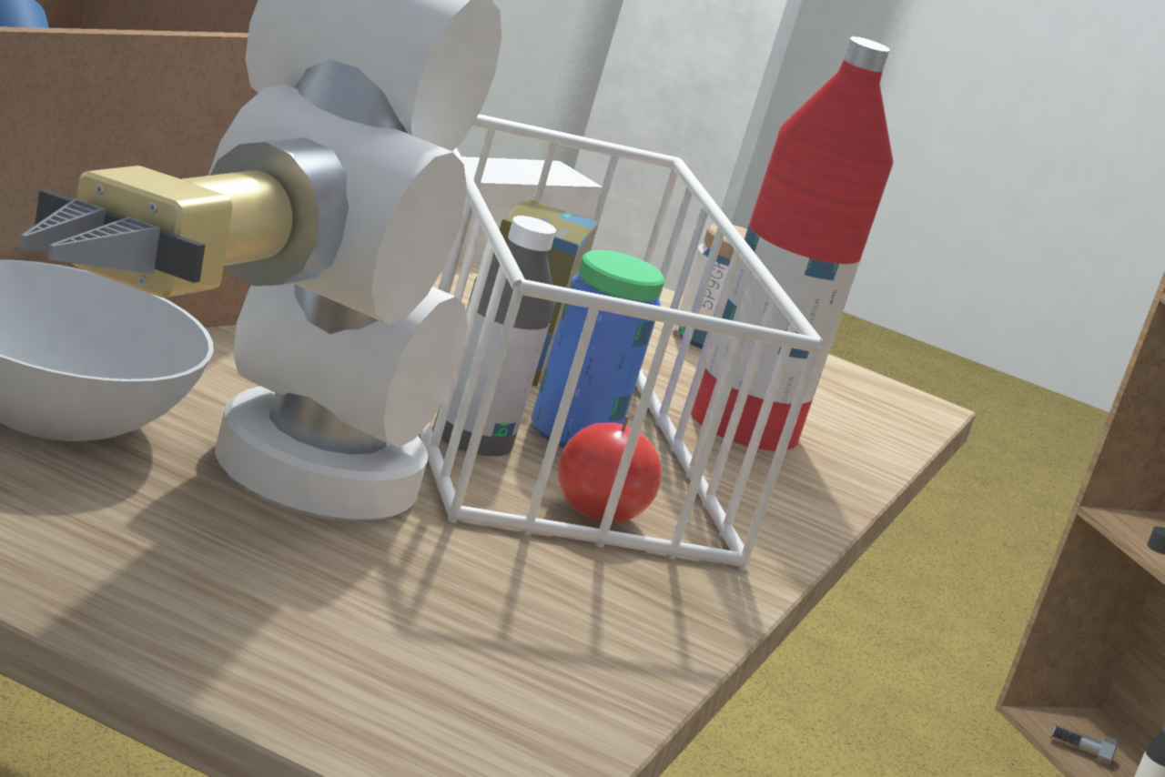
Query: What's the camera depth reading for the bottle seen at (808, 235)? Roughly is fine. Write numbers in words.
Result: one hundred seventy-five centimetres
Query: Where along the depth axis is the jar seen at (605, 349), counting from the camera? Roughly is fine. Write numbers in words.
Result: one hundred sixty-seven centimetres
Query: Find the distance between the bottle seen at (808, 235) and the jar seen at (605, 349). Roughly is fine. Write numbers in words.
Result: nineteen centimetres
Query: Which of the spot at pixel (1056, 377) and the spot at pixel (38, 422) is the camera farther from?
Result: the spot at pixel (1056, 377)
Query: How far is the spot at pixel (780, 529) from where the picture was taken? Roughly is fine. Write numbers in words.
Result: one hundred sixty-seven centimetres
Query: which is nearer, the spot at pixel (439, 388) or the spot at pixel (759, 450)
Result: the spot at pixel (439, 388)
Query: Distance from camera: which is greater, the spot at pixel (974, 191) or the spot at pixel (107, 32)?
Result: the spot at pixel (974, 191)
